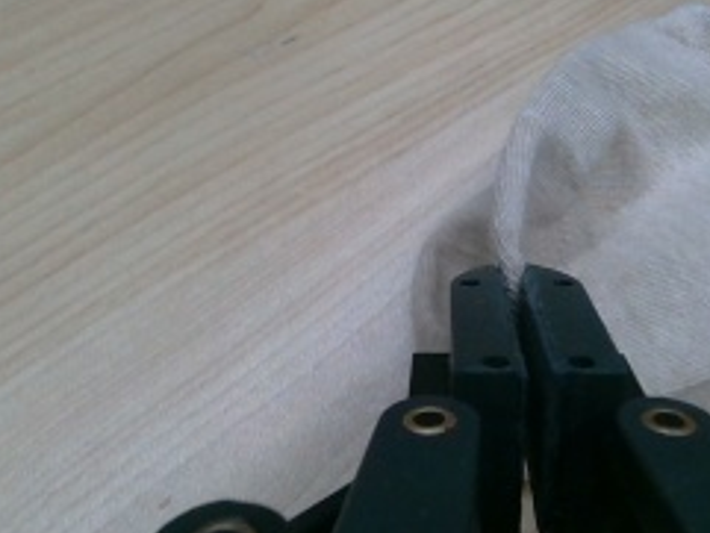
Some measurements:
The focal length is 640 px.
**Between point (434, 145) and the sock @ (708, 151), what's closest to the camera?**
The sock @ (708, 151), I think.

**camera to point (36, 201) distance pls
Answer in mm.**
187 mm or so.

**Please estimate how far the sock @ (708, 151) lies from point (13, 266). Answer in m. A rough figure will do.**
Straight line: 0.17 m.

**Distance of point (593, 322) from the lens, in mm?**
84 mm, roughly.

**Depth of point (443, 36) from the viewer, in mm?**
Roughly 207 mm.

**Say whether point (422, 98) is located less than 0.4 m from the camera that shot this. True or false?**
True

